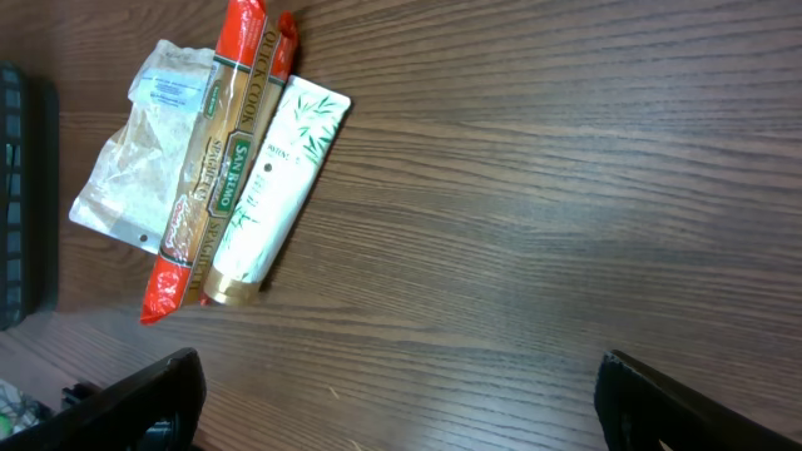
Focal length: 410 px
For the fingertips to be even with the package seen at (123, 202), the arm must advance 12.9 in.
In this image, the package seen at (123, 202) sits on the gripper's left.
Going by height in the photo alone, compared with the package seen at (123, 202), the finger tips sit lower.
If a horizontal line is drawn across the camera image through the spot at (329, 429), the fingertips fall above it.
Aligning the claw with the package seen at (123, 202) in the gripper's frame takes 11.6 in to the left and 3.4 in down.
